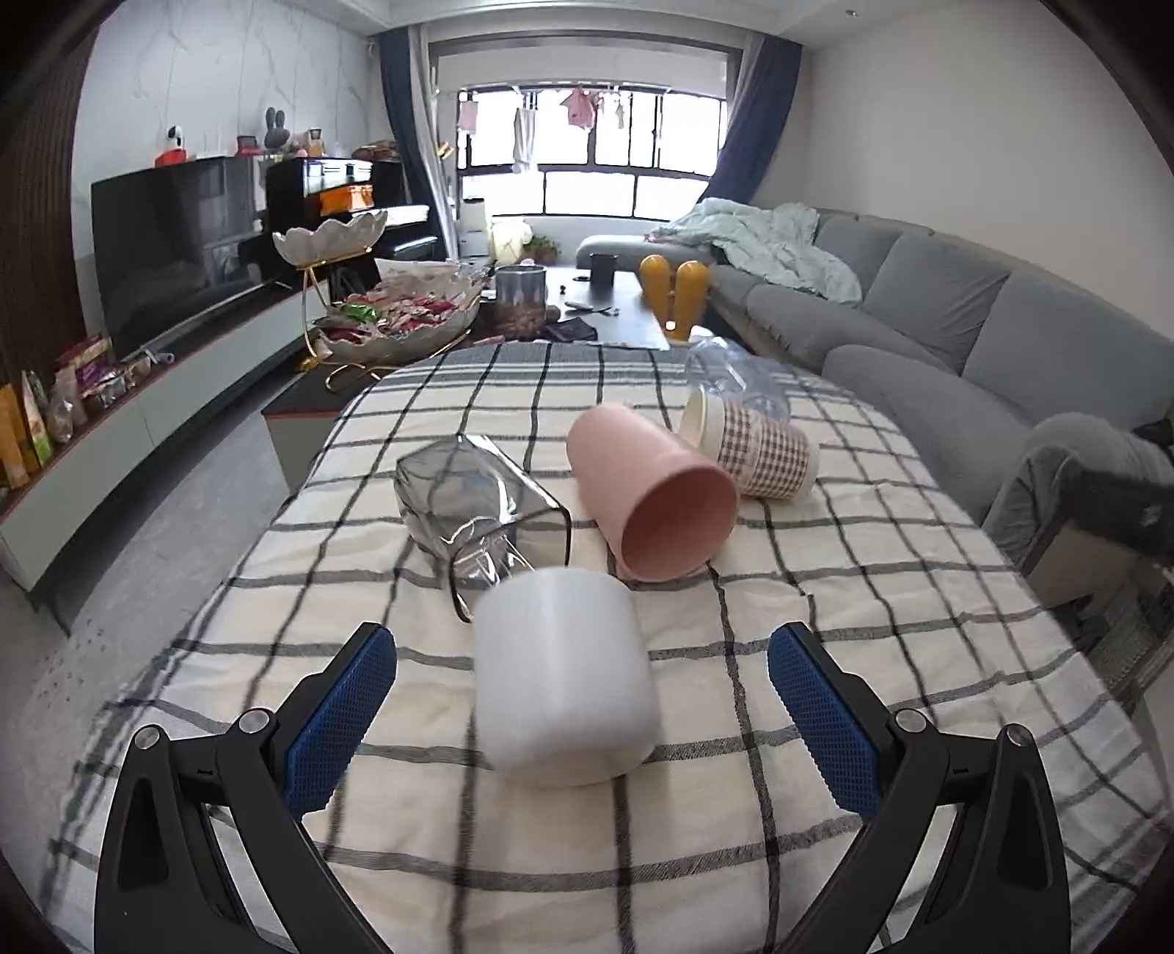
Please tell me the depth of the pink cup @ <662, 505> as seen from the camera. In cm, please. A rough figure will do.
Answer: Its depth is about 25 cm.
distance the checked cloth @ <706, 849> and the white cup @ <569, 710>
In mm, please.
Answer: About 89 mm apart.
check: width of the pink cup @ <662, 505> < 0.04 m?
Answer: no
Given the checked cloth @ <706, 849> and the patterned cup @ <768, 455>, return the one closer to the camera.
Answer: Pretty sure it's the checked cloth.
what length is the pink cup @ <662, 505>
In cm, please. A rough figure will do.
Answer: 12 cm end to end.
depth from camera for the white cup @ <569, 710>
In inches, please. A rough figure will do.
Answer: About 5 in.
